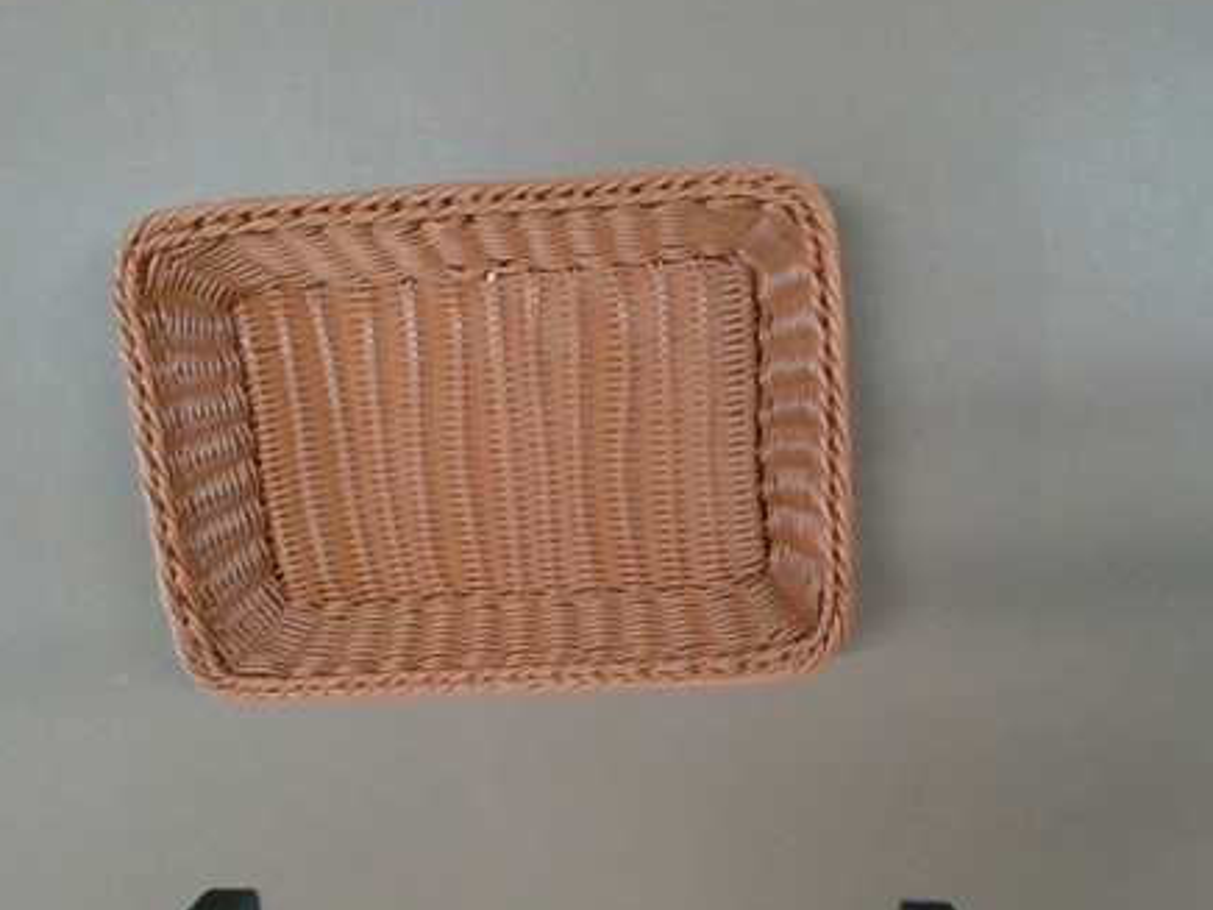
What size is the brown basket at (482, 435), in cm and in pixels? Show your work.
Actual span ≈ 34.6 cm
Edge pixels: (140, 458), (846, 417)
Span in the image = √((846 - 140)² + (458 - 417)²) = 707 px
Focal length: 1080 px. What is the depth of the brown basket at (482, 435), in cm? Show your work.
Depth = focal length · actual span / span in the image = 1080 · 34.6 / 707 = 52.9 cm
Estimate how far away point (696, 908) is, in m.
0.636
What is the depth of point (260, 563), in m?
0.594
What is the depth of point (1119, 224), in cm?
55.1
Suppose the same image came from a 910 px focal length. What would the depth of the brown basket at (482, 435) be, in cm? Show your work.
Depth = focal length · actual span / span in the image = 910 · 34.6 / 707 = 44.5 cm
